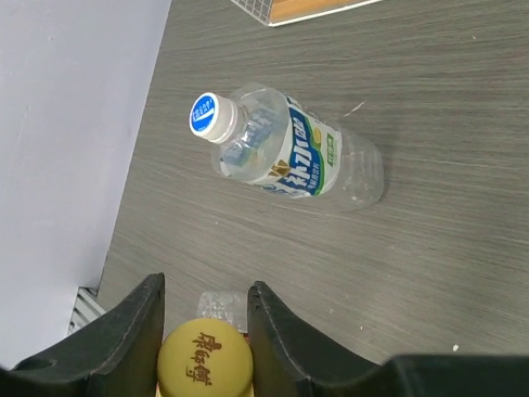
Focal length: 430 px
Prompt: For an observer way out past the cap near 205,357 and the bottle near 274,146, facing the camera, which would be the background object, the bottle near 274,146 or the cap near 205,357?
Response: the cap

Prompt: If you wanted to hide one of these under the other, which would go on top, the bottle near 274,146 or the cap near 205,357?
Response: the bottle

